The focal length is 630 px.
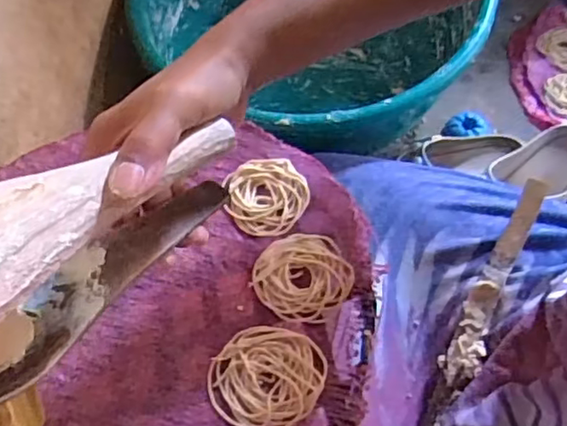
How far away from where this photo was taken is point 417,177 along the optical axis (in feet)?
2.068

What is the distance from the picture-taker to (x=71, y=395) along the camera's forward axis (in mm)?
441

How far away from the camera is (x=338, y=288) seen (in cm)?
46.2

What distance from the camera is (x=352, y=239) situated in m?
0.474

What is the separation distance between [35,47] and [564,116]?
25.10 inches

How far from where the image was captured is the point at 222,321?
461 millimetres

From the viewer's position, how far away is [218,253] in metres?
0.489

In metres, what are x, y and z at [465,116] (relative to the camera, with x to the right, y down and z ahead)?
(0.232, -0.123, 0.806)

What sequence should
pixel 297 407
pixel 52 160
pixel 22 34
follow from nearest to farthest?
pixel 297 407
pixel 52 160
pixel 22 34

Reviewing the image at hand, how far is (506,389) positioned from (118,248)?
326 millimetres

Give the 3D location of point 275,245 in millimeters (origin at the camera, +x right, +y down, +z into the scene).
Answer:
(-6, 25, 480)

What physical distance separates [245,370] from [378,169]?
0.950 ft

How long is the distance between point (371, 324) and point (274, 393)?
0.273ft

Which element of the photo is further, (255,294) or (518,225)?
(518,225)

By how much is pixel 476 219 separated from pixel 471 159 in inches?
8.86

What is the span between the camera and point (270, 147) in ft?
1.726

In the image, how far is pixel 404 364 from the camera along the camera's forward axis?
1.821 ft

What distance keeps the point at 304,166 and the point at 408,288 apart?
15.4 cm

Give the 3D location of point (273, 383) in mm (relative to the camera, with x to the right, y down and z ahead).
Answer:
(-7, 117, 430)

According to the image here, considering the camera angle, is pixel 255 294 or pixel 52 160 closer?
pixel 255 294

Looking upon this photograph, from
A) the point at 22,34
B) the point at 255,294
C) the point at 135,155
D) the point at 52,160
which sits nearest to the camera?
the point at 135,155

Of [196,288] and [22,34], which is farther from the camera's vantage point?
[22,34]

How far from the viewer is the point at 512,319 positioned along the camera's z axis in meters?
0.522
